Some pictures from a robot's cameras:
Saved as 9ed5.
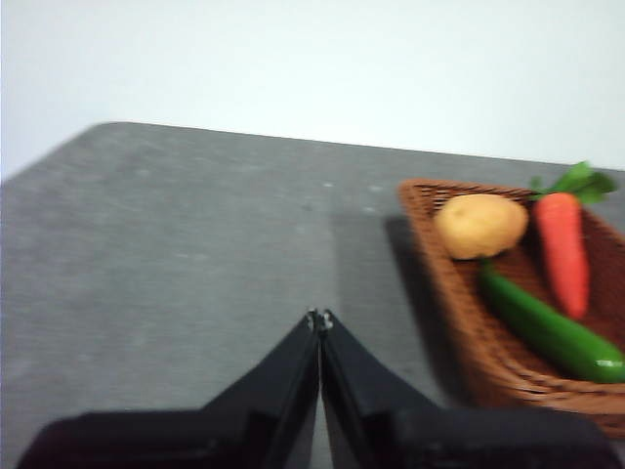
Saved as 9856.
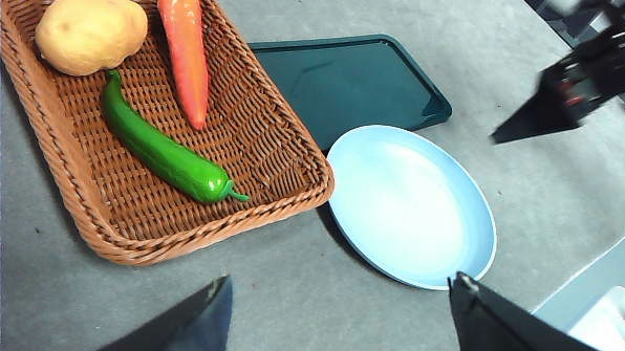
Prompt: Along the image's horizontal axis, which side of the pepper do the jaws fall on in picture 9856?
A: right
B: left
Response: A

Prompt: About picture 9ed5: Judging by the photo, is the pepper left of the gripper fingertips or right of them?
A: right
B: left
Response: A

